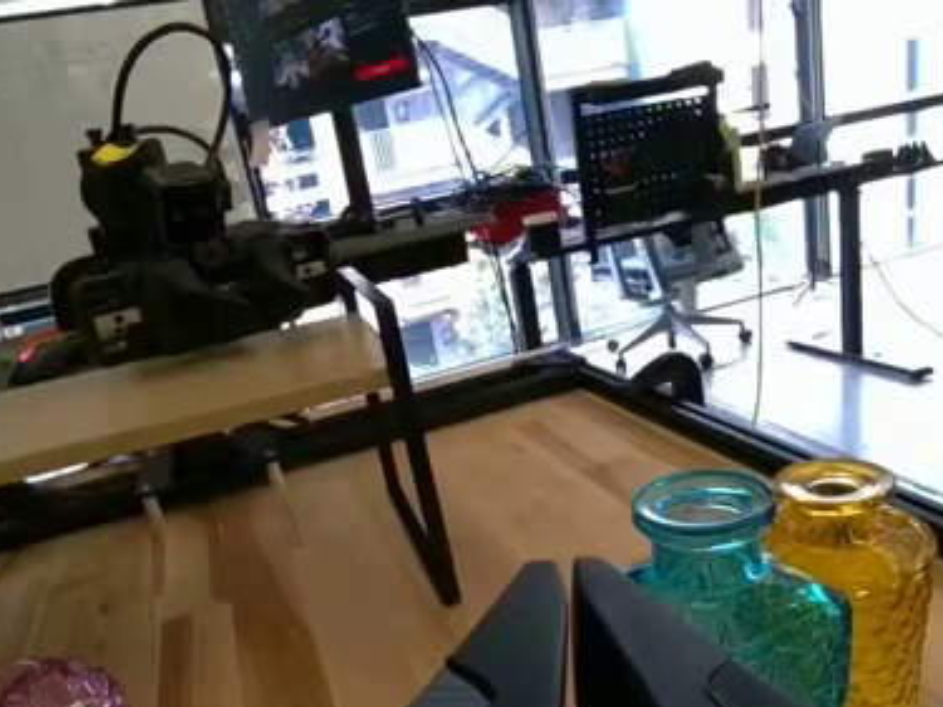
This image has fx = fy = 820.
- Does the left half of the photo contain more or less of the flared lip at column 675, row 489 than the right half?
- less
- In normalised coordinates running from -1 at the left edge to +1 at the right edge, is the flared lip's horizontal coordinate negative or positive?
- positive
